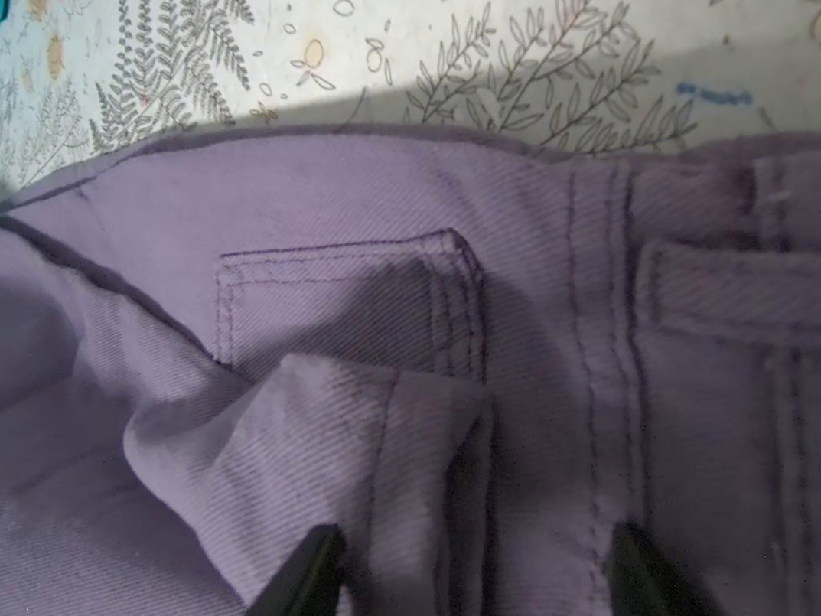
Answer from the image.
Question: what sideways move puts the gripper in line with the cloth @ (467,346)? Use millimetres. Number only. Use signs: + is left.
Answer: 2

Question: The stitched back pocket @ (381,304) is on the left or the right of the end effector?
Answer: left

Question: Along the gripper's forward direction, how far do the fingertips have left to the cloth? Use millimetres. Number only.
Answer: 36

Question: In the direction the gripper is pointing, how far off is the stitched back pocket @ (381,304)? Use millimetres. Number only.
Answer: 54

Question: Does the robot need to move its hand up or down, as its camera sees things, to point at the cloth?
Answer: up

